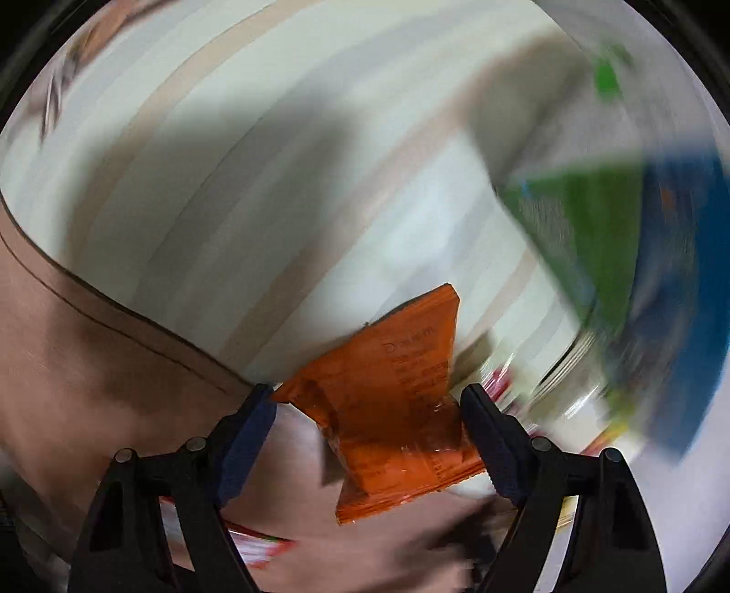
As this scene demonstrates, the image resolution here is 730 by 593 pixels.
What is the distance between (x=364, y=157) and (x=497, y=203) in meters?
0.06

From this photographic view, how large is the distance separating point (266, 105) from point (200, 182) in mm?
37

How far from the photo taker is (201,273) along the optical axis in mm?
86

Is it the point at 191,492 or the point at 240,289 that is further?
the point at 240,289

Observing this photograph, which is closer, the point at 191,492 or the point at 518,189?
the point at 191,492

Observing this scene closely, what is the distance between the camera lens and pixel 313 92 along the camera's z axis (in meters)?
0.08

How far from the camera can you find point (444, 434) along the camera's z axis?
0.336 feet

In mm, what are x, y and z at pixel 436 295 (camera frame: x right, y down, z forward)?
(28, -5, 109)

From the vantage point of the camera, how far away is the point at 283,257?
0.309ft

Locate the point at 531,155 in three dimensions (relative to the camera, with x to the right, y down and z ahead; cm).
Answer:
(7.4, -6.9, 9.6)

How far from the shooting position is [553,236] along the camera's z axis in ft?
0.32

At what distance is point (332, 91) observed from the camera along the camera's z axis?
3.25 inches

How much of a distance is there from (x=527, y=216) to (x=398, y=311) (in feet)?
0.24

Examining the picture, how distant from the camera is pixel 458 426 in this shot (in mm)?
104

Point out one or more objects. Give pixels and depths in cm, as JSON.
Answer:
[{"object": "orange snack packet", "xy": [392, 410], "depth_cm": 10.5}]

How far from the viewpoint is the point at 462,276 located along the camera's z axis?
0.11 m

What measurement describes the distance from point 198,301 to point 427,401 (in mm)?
95

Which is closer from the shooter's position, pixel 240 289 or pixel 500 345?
pixel 240 289
